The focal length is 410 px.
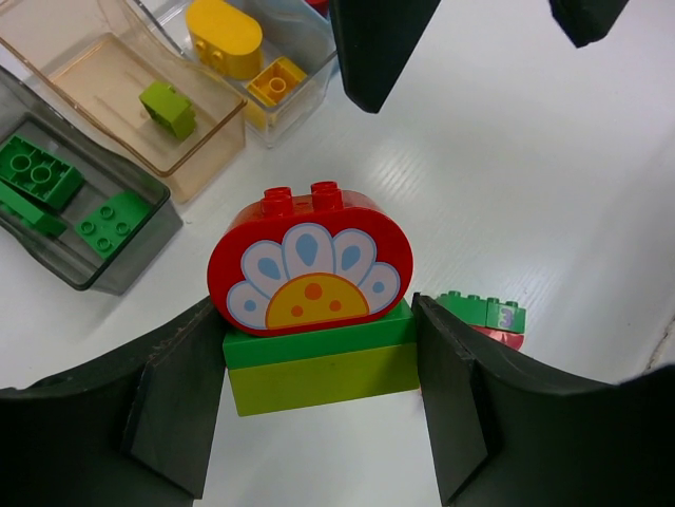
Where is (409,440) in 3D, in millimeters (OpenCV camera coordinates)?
(51, 140, 308)

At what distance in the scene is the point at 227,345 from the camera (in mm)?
130

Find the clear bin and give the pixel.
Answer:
(296, 100)

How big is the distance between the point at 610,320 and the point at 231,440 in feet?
1.076

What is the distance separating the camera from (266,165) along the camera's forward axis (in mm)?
340

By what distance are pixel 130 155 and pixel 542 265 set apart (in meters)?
0.334

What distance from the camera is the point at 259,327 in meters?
0.130

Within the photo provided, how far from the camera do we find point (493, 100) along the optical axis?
390 mm

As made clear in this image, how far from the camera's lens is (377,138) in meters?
0.361

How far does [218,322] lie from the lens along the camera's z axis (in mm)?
131

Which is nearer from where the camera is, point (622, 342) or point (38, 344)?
point (38, 344)

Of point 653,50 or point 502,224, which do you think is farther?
point 653,50

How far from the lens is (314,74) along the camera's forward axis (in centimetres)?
29.5

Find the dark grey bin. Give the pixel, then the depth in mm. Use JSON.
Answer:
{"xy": [135, 252], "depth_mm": 269}

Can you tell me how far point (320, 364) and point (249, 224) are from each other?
2.03 inches

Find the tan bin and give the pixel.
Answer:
(206, 131)

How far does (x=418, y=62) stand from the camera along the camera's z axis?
1.267 ft

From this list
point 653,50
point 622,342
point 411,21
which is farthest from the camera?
point 653,50

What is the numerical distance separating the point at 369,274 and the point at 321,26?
24.7 centimetres

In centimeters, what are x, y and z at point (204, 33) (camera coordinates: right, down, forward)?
(-10.8, -17.3, 32.1)
